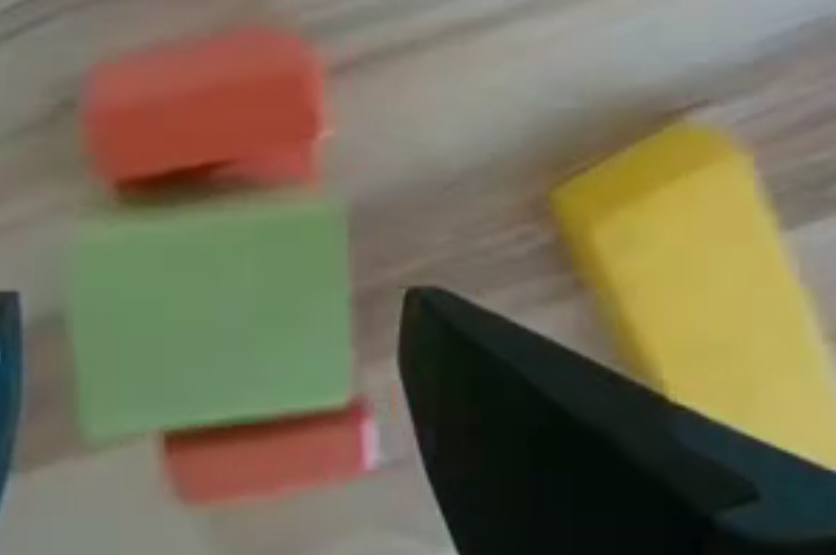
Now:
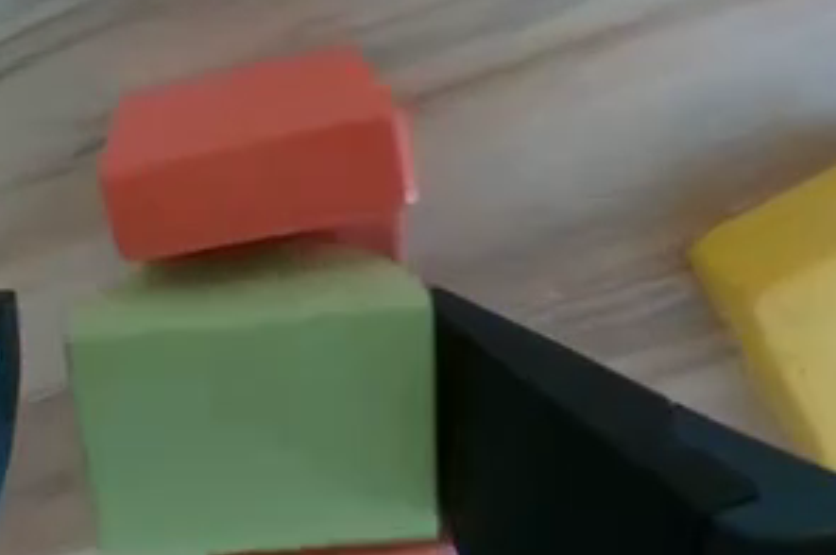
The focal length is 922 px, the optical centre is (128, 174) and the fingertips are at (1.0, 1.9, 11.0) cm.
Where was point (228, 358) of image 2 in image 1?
[187, 253]
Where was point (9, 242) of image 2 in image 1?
out of view
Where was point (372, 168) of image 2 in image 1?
[297, 109]
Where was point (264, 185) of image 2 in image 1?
[215, 121]
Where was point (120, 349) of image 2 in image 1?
[102, 257]
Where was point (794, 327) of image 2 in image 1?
[626, 259]
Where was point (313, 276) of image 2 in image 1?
[254, 195]
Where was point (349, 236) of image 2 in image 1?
[280, 161]
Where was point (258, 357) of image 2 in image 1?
[211, 252]
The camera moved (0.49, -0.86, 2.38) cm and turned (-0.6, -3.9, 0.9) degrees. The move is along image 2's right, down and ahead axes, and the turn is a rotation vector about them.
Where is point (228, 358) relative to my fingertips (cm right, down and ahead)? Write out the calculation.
Match in image 1: (187, 253)
Lens distortion: small
With the camera's turn undone = (187, 253) rotated by (0.6, 3.9, -0.9) degrees = (251, 242)
Disparity in y = 242 − 358 = -116 px
Pixels from centre = 242 − 174 = 68 px
Depth = (focal length × move down − pixels from centre × move ahead) / disparity = (922 × (-0.86) − 68 × 2.38) / (-116) = (-792.92 − 161.84) / (-116) = -954.76 / (-116) = 8.2 cm
Right of the camera = (x − centre x) × depth / focal length = (228 − 128) × 8.2 / 922 = 0.9 cm
Down from the camera = (y − centre y) × depth / focal length = (358 − 174) × 8.2 / 922 = 1.6 cm
Offset = (right, down, depth) − fingertips = (0.9, 1.6, 8.2) − (1.0, 1.9, 11.0) = (-0.1, -0.3, -2.8) cm
Between the fingers? maybe
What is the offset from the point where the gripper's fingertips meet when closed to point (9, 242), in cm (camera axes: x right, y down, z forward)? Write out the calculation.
Match in image 1: out of view, so can't triangulate
Depth ≈ 12.4 cm
Right of the camera = (x − centre x) × depth / focal length = (9 − 128) × 12.4 / 922 = -1.6 cm
Down from the camera = (y − centre y) × depth / focal length = (242 − 174) × 12.4 / 922 = 0.9 cm
Offset = (right, down, depth) − fingertips = (-1.6, 0.9, 12.4) − (1.0, 1.9, 11.0) = (-2.6, -1.0, 1.4) cm
Between the fingers? no
